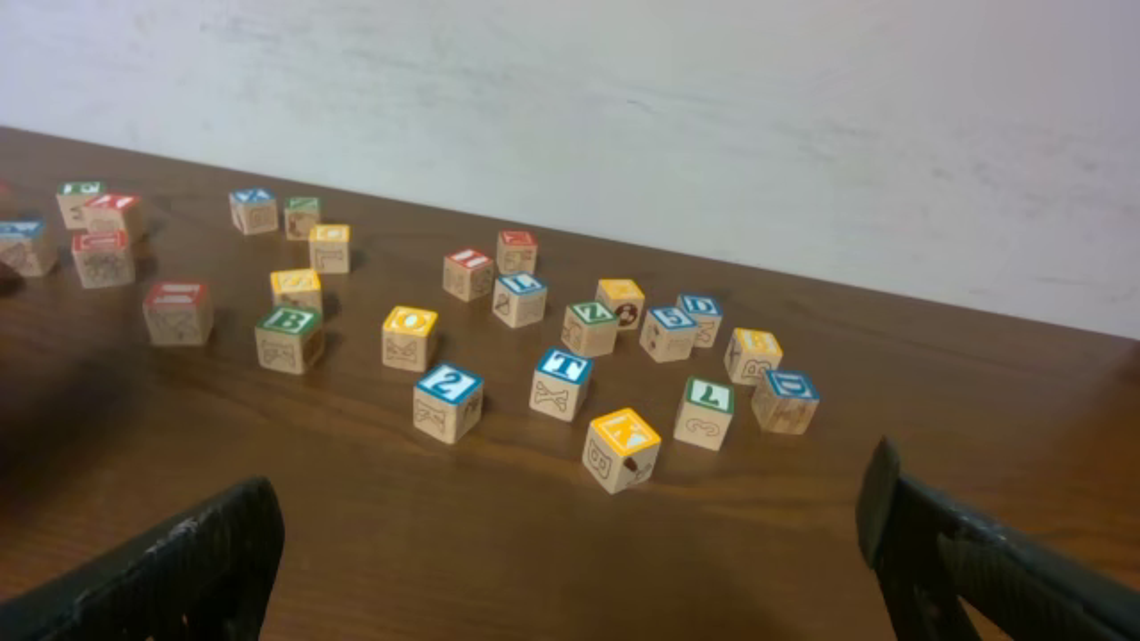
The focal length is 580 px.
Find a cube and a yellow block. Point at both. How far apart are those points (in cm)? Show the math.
Cube: at (560, 383), depth ≈ 35.0 cm
Yellow block: at (624, 428), depth ≈ 31.5 cm
Difference in the image plane ≈ 4.1 cm
Depth difference = 35.0 - 31.5 = 3.5 cm
Total distance = √(difference in the image plane² + depth difference²) = √(4.1² + 3.5²) = 5.4 cm
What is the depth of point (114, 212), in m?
0.444
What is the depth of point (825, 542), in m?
0.310
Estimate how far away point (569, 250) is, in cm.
57.7
